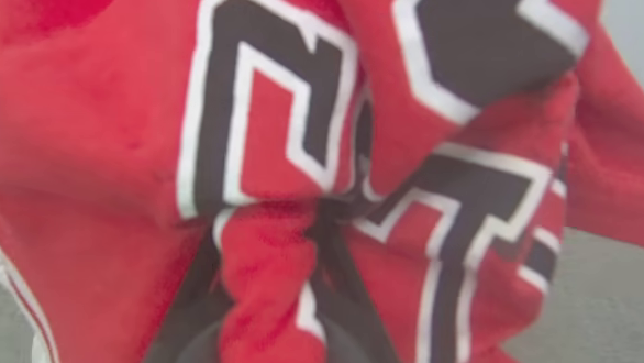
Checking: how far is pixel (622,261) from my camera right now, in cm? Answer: The depth is 34.3 cm.
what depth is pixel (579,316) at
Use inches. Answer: Estimated at 12.0 in.
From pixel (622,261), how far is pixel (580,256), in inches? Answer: 1.0 in
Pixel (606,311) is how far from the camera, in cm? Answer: The depth is 30.9 cm.
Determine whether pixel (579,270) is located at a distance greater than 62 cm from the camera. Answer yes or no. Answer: No
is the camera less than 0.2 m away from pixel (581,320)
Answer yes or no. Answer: No
